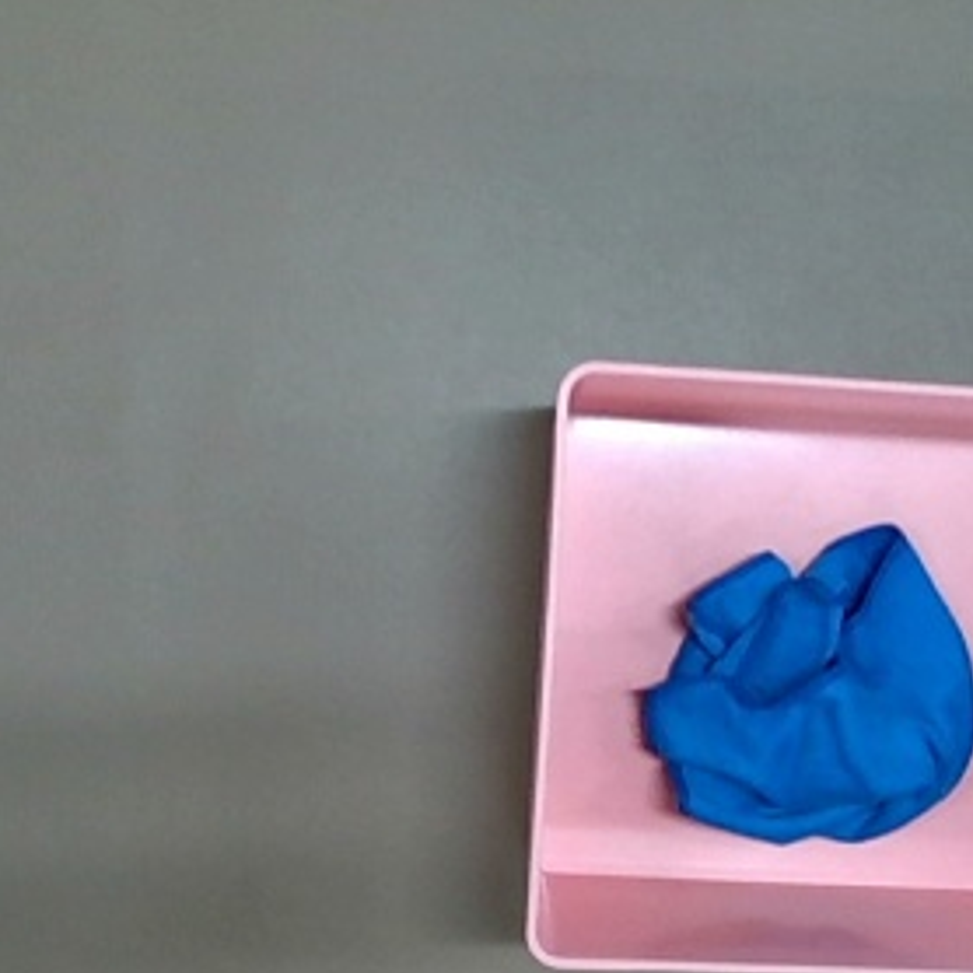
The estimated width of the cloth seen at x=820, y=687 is 155 millimeters.
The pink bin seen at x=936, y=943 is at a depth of 589 millimeters.
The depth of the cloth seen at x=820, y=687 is 609 millimeters.
